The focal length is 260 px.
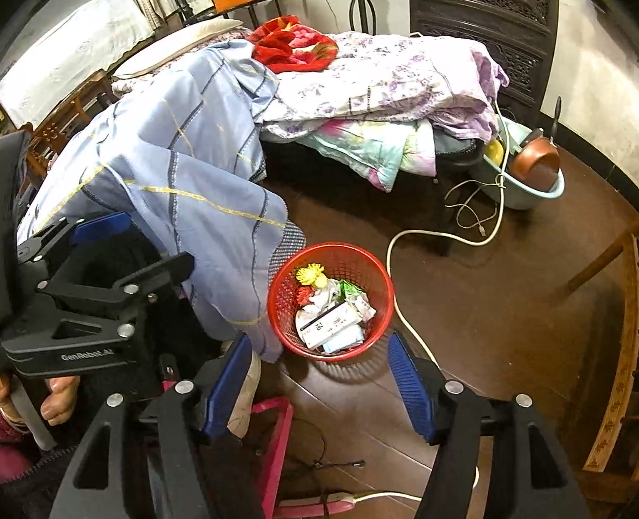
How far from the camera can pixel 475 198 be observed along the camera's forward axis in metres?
0.665

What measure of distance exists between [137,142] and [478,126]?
50.7 cm

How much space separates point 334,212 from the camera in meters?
0.718

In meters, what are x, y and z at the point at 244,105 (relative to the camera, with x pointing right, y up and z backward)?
(-0.171, 0.357, -0.496)

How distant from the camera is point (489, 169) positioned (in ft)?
1.768

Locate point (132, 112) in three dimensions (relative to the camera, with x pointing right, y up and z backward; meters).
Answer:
(-0.248, 0.200, -0.231)

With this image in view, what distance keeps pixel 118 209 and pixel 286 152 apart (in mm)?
565

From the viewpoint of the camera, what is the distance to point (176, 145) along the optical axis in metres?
0.273

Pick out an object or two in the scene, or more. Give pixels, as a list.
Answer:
- red basket (378, 321)

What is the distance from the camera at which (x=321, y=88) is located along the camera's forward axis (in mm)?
450

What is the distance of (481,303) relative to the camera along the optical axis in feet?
1.719

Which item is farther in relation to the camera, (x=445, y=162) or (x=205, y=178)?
(x=445, y=162)

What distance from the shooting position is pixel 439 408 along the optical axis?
67 mm

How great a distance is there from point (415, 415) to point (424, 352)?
490 millimetres

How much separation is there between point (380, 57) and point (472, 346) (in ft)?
2.814

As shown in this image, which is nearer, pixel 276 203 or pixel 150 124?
pixel 150 124

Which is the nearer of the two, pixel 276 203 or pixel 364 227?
pixel 276 203

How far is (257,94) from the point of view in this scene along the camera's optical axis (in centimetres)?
49.9
